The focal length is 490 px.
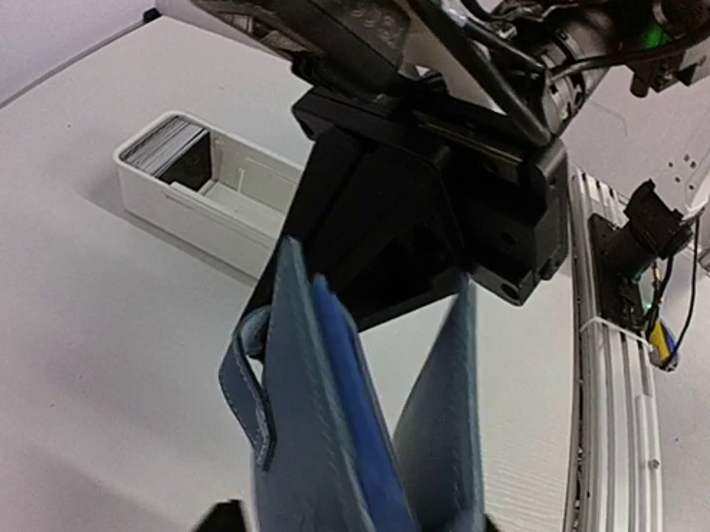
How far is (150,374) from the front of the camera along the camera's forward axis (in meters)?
0.333

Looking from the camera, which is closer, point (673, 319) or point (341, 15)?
point (341, 15)

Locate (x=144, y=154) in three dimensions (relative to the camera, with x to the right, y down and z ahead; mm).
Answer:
(-182, -97, 391)

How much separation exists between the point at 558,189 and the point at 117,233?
1.236 ft

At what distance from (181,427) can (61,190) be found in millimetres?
261

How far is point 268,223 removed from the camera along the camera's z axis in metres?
0.459

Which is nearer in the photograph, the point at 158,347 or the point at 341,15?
the point at 341,15

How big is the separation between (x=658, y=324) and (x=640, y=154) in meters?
0.275

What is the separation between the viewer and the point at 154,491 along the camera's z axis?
0.923 feet

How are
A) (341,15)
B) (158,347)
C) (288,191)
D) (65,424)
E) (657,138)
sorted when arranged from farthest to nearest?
(657,138)
(288,191)
(158,347)
(65,424)
(341,15)

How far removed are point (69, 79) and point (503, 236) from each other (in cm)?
58.6

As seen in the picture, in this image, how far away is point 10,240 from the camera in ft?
1.164

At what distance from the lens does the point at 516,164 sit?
0.438 ft

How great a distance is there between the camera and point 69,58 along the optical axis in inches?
22.33

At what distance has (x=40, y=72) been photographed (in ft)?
1.721

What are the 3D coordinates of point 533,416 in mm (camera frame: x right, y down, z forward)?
(167, 139, 422)

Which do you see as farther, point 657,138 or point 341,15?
point 657,138

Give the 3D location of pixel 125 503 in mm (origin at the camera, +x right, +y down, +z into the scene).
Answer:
(-148, 154, 268)

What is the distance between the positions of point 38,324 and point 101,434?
0.343 ft

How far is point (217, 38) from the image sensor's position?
67.9cm

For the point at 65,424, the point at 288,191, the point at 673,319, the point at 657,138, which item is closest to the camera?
the point at 65,424

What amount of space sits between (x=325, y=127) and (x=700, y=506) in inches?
21.41

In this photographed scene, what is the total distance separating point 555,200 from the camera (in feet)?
0.463
